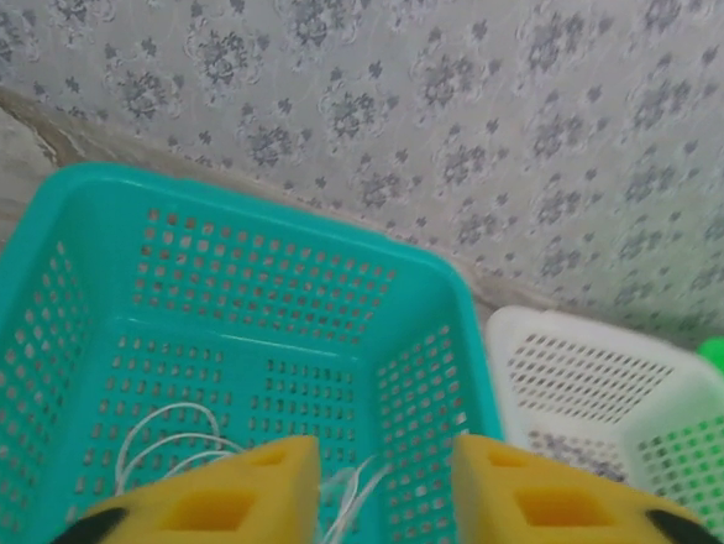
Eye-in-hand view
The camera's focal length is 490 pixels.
- How do pixel (657, 401) and pixel (450, 430) compare, which is closer to the camera?
- pixel (450, 430)
- Find which of pixel (187, 320) and pixel (543, 540) lies farther from the camera.
- pixel (187, 320)
- Which has the larger depth value, pixel (80, 66) or pixel (391, 256)?
- pixel (80, 66)
- From the camera, how far is pixel (268, 422)? Round it.
- roughly 33 cm
